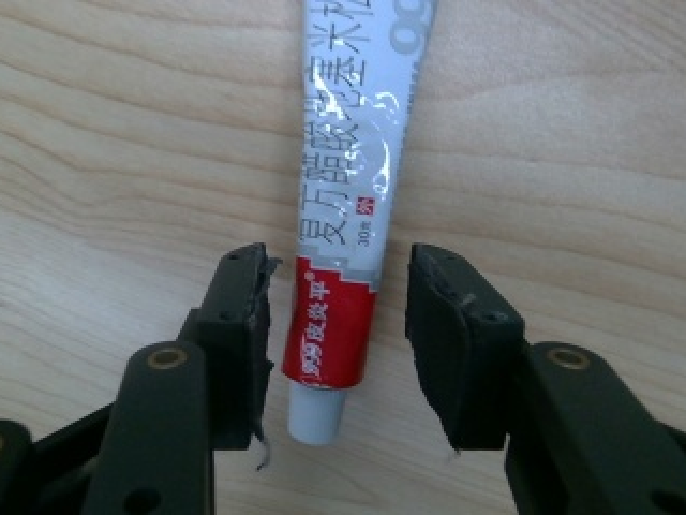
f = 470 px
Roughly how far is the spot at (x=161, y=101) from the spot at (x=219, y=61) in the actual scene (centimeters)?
1.7 centimeters
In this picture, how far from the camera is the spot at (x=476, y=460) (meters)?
0.138 meters
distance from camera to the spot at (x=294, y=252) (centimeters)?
12.0 centimeters
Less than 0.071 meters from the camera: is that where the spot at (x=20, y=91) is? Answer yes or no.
No
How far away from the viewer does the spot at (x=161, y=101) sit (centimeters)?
10.9 centimeters
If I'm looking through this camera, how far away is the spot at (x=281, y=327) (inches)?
5.0 inches
